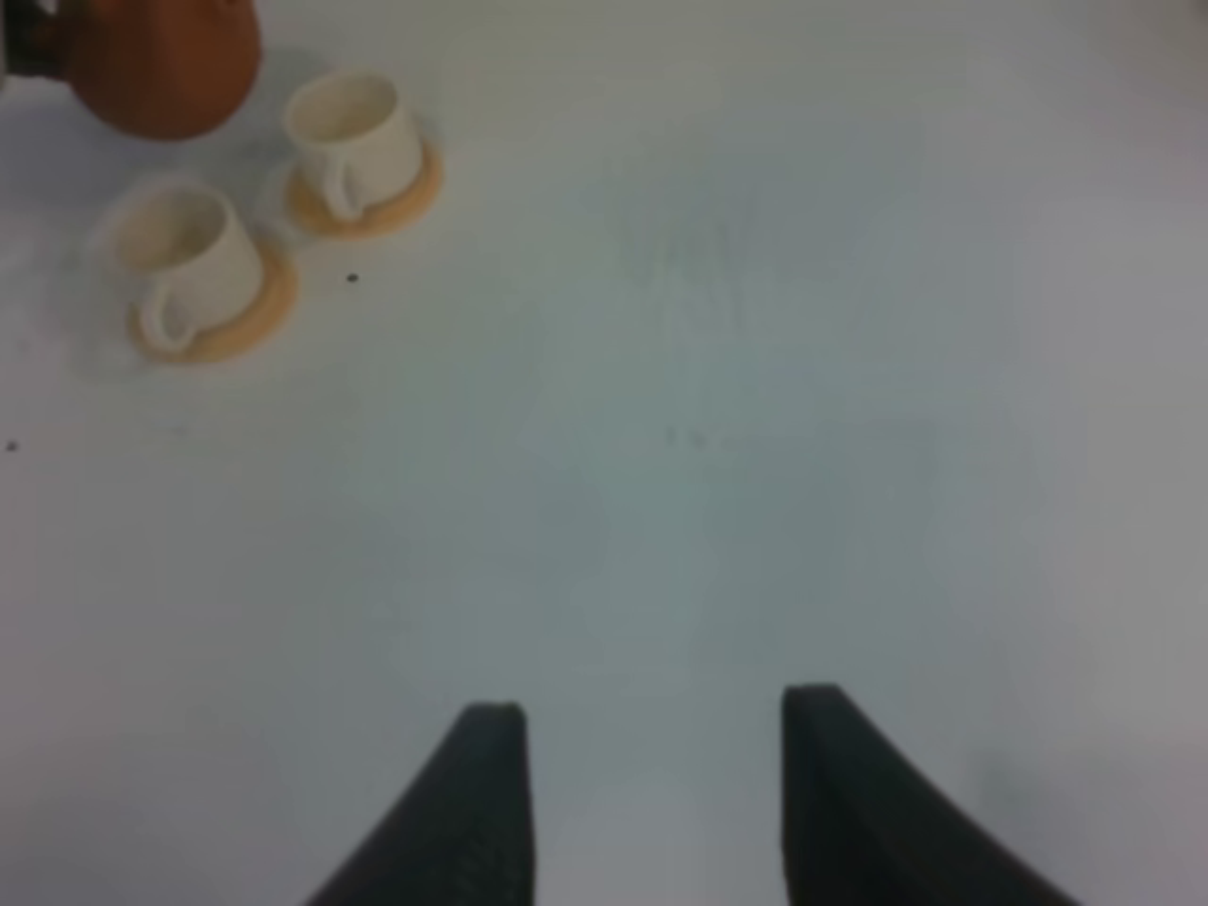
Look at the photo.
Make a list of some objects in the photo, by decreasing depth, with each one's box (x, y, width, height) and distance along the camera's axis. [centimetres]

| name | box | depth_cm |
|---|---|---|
| round wooden coaster | [285, 142, 159, 98] | 57.6 |
| round wooden coaster | [128, 238, 170, 126] | 53.4 |
| white cup | [285, 72, 138, 151] | 53.0 |
| white cup | [108, 183, 158, 170] | 49.4 |

